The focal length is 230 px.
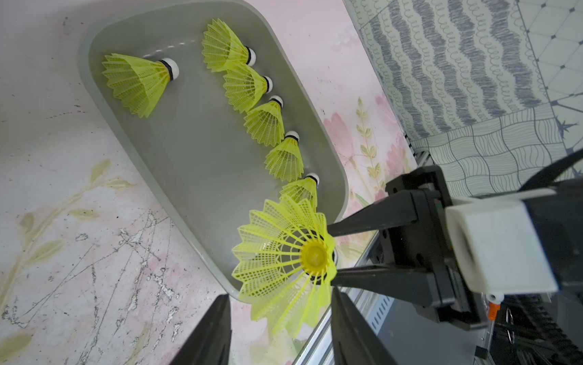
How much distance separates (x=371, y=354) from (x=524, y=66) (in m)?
0.688

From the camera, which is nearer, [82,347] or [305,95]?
[82,347]

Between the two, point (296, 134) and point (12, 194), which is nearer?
point (12, 194)

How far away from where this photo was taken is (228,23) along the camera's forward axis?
0.333 meters

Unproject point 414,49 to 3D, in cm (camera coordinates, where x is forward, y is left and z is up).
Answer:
(60.0, -31.7, 32.1)

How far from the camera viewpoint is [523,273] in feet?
0.280

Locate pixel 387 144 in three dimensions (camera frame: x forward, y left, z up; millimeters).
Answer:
(597, -245, 92)

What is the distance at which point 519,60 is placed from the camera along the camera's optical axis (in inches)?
19.48

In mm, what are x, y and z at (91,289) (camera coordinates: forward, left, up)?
(235, 212, -105)

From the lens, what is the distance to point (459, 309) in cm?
15.6

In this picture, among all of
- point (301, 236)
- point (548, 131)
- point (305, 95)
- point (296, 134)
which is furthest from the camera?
point (548, 131)

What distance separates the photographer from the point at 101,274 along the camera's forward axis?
241 millimetres

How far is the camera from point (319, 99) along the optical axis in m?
0.475

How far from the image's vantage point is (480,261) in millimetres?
91

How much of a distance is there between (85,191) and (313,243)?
25.8 cm

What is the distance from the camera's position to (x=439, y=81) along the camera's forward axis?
1.979 ft

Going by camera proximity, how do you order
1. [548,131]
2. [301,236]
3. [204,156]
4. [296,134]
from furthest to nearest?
[548,131]
[296,134]
[204,156]
[301,236]

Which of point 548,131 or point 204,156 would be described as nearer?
point 204,156

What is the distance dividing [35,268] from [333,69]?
553 millimetres

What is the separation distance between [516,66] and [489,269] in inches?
24.89

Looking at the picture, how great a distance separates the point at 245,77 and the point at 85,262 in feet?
0.990

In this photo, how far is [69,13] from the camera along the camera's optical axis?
25.0 cm

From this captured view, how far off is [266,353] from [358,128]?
17.53 inches
